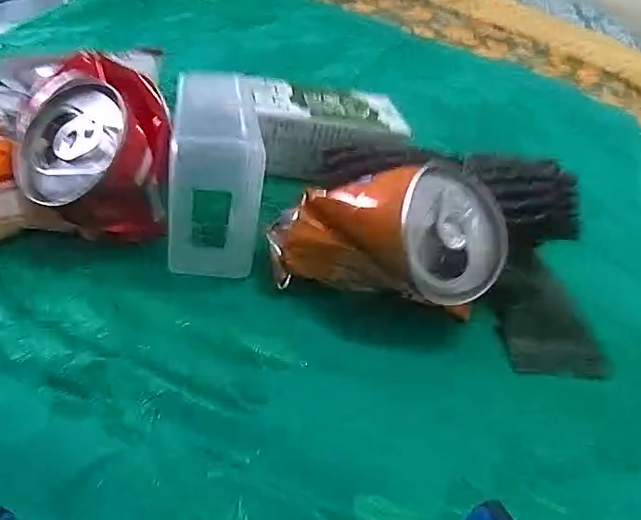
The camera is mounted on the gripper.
By what amount is the point at column 400, row 23 deeper than the point at column 147, row 487 in meters? Tell me briefly.
Answer: 0.656 m, approximately.
How much further away from here is the point at column 621, row 280 than the point at column 51, row 151 in meters? Tell me briefly.
Answer: The point at column 621, row 280 is farther by 0.105 m.
How far back from the lens is the point at column 286, row 174 in meters? Tell me briefly.
Answer: It's about 0.308 m away.
I want to know how far the point at column 476, row 71 is from the camera. Give it in meters. Tell me briefly.
Answer: The camera is 0.598 m from the point at column 476, row 71.
Give me the range from the camera to the point at column 476, row 35. Give it in meters. Tell me briefly.
Answer: Approximately 0.857 m.
How far is the point at column 621, row 280 located from the point at column 400, row 23 in meters? Tell me briefly.
Answer: Estimated: 0.604 m.
